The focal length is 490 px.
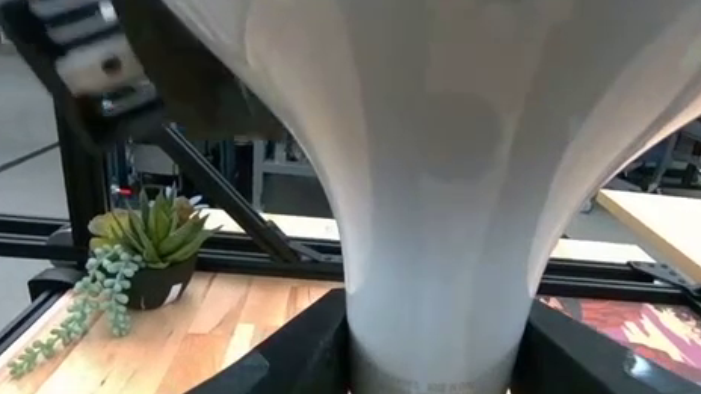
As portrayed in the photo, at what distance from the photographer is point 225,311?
0.506 metres

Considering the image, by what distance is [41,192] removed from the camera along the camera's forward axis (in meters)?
2.688

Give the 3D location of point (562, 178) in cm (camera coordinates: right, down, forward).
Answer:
(2.8, -0.2, 6.2)

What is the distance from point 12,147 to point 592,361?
3.907m

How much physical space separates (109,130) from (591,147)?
16.0 centimetres

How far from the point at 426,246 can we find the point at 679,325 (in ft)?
1.992

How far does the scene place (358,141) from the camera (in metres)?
0.062

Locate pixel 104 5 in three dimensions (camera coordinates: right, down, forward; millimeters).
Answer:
(-76, -59, 158)

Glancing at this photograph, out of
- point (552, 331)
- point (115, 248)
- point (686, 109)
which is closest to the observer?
point (686, 109)

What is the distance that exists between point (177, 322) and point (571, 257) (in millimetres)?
520

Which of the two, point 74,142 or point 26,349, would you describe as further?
point 74,142

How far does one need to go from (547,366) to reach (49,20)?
0.547ft

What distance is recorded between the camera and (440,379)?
0.257ft

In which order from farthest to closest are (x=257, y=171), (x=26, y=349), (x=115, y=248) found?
1. (x=257, y=171)
2. (x=115, y=248)
3. (x=26, y=349)

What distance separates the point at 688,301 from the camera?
0.573 meters

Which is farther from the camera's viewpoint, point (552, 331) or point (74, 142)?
point (74, 142)

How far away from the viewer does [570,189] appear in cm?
6.4

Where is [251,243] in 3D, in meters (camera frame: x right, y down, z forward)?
(-0.120, 0.058, 0.605)

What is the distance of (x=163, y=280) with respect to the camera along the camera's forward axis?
48.1 cm

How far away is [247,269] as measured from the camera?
57.5 cm

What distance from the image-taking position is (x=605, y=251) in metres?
0.702

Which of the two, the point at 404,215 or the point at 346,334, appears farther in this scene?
the point at 346,334
